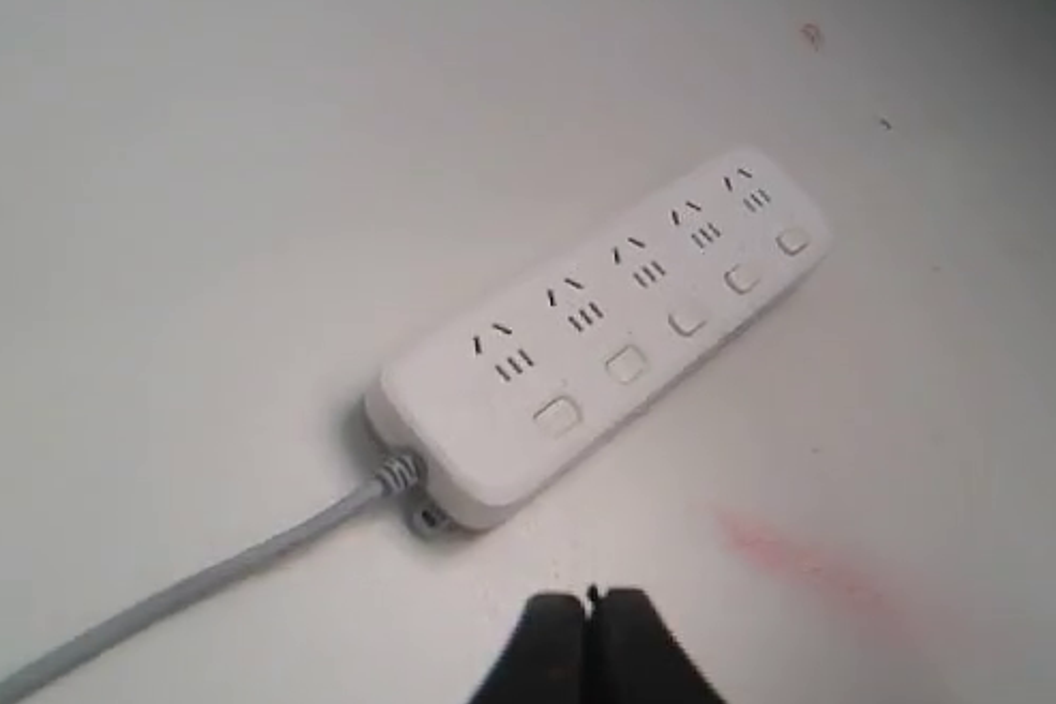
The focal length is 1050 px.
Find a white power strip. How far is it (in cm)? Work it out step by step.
Position in the image: (596, 339)
Edge pixels: (551, 262), (657, 396)
Apparent size = sqrt((657 - 551)^2 + (396 - 262)^2) = 171 px
Physical size: about 7.1 cm
Depth = focal length * physical size / apparent size = 1050 * 7.1 / 171 = 43.6 cm
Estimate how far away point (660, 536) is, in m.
0.428
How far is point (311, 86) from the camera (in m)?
0.459
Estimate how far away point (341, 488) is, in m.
0.377
